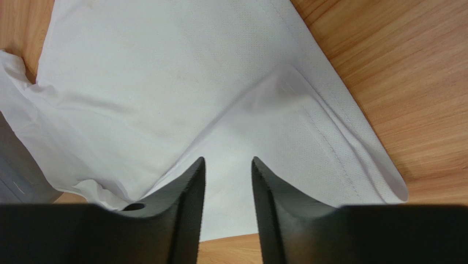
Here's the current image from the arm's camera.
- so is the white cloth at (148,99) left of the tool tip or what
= Yes.
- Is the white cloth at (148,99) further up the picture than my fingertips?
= Yes.
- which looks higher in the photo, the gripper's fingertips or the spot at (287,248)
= The gripper's fingertips.
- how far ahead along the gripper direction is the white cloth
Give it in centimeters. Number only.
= 10.1
